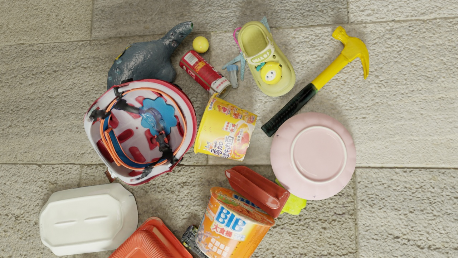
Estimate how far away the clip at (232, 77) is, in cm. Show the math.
Edges: (232, 64), (232, 88)
Physical size: about 5.7 cm
Size in the image = 88 - 64 = 24 px
Focal length: about 330 px
Depth = focal length * physical size / size in the image = 330 * 5.7 / 24 = 78.4 cm
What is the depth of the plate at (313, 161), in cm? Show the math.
Edges: (313, 112), (313, 200)
Physical size: about 18.8 cm
Size in the image = 200 - 112 = 88 px
Depth = focal length * physical size / size in the image = 330 * 18.8 / 88 = 70.5 cm
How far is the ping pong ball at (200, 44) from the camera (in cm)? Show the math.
Edges: (200, 36), (200, 53)
Physical size: about 4.3 cm
Size in the image = 53 - 36 = 17 px
Depth = focal length * physical size / size in the image = 330 * 4.3 / 17 = 83.5 cm
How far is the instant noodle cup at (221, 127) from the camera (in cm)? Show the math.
Edges: (215, 93), (197, 153)
Physical size: about 13.9 cm
Size in the image = sqrt((215 - 197)^2 + (153 - 93)^2) = 63 px
Depth = focal length * physical size / size in the image = 330 * 13.9 / 63 = 72.8 cm
